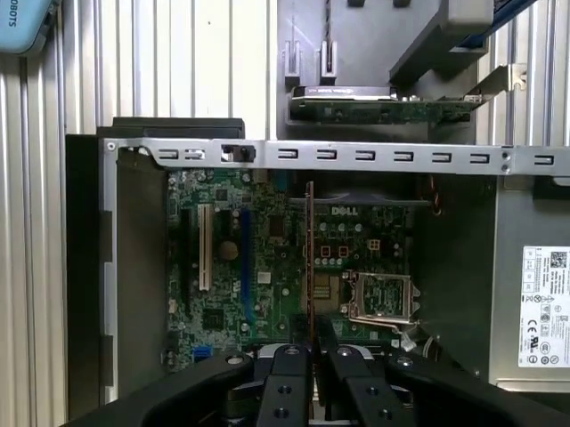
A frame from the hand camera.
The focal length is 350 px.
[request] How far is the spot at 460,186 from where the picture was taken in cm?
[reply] 26.0 cm
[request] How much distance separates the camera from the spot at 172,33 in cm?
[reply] 36.3 cm
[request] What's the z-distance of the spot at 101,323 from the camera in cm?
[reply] 21.1 cm
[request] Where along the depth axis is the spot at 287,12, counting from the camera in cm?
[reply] 35.7 cm
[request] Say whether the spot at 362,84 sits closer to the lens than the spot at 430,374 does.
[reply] No
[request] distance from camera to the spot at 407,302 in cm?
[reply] 34.3 cm
